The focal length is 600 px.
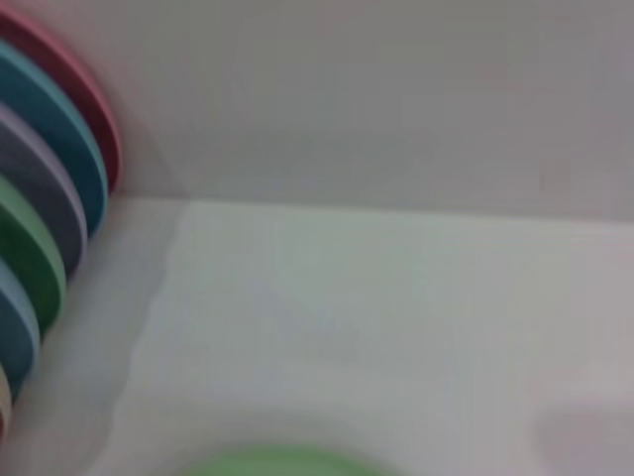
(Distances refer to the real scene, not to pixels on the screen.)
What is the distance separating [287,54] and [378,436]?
0.221m

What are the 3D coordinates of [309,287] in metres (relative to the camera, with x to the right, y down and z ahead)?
(-0.009, 0.031, 0.390)

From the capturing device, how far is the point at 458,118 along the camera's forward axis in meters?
0.365

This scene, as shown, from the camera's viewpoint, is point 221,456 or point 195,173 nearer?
point 221,456

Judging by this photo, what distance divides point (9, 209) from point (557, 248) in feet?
1.036

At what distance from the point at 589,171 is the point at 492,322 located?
11.5 cm

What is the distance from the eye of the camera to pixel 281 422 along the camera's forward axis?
1.088 feet

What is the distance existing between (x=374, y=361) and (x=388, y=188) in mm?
127

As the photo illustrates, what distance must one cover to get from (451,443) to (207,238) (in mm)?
219

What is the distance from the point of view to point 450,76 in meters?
0.345

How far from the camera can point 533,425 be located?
31.1 centimetres

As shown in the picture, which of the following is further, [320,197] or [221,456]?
[320,197]

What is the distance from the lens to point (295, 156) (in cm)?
41.0

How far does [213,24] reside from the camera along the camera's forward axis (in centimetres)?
34.6

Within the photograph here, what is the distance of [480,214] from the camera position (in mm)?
410

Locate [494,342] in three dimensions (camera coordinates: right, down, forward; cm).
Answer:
(9.8, 5.9, 34.6)

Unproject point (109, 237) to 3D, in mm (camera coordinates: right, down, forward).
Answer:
(-158, -1, 445)

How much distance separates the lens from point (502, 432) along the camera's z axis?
0.311 metres

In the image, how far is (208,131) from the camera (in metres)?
0.408

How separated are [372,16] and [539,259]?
0.590 feet
